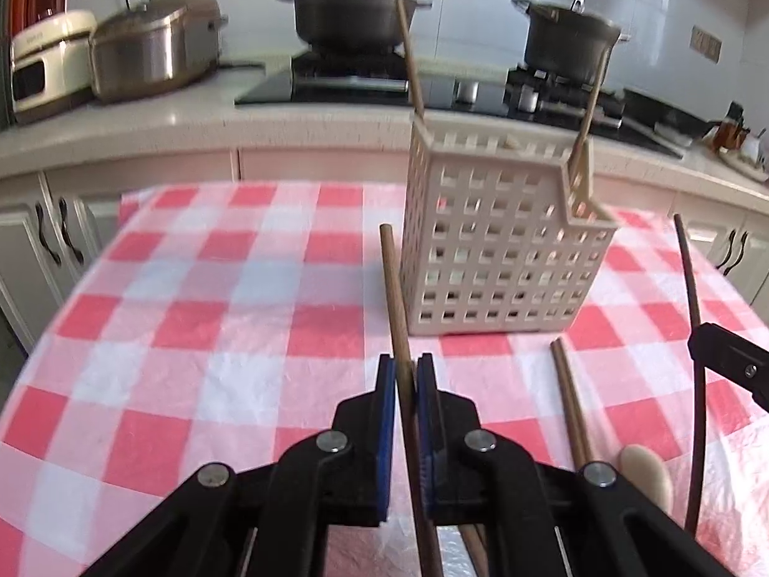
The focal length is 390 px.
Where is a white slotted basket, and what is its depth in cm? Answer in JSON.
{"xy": [506, 241], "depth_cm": 24.2}
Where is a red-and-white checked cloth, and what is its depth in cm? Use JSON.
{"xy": [219, 330], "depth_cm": 27.0}
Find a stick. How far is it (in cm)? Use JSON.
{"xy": [693, 319], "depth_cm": 14.9}
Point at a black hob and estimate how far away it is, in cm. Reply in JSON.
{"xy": [368, 91], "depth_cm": 58.5}
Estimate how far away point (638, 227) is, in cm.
51.0
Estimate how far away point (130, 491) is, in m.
0.153
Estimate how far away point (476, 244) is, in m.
0.241
